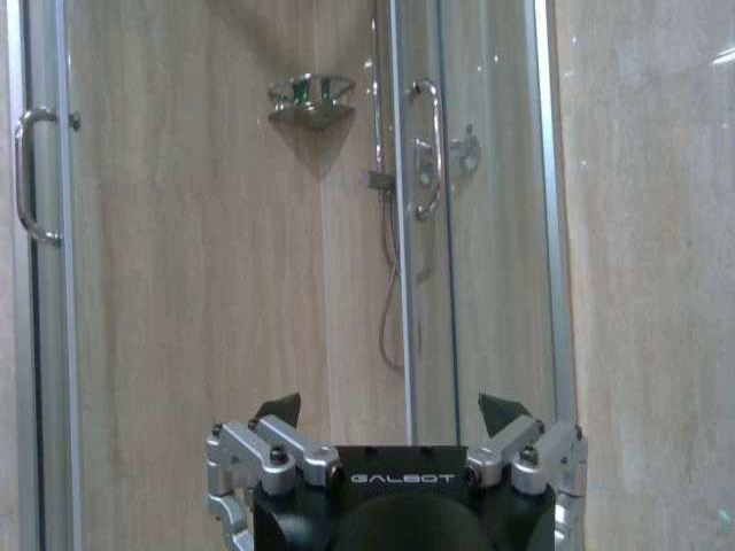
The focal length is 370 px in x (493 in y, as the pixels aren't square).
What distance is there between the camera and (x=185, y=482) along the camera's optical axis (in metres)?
1.05

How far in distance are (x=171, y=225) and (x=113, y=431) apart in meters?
0.43

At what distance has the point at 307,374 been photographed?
1.33m

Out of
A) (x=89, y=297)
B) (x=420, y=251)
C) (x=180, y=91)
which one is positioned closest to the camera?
(x=420, y=251)

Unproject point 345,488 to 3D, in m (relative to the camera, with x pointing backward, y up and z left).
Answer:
(-0.122, -0.051, 0.008)

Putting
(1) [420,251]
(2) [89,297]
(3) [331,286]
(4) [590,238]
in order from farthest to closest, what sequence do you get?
(3) [331,286] > (2) [89,297] > (4) [590,238] > (1) [420,251]

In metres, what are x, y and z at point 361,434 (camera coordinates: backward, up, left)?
(-1.218, -0.376, 0.031)

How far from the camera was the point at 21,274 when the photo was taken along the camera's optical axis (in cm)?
82.9

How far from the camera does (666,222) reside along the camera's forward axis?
2.177 ft

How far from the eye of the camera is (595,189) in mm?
742

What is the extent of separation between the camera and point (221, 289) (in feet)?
3.78

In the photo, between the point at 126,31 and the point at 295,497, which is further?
the point at 126,31

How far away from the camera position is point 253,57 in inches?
49.98

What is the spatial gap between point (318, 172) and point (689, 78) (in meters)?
1.08

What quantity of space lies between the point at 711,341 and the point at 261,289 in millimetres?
1122

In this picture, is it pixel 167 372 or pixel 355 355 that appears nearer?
pixel 167 372

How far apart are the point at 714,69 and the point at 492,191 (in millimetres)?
412

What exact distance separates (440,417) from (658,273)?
0.47 m

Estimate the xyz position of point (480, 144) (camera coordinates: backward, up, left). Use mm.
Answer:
(-923, 255, -273)

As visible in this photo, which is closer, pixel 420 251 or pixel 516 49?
pixel 420 251

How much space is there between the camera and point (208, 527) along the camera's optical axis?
1.04m

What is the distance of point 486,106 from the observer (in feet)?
2.94

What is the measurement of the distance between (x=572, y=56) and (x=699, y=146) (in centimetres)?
26.3
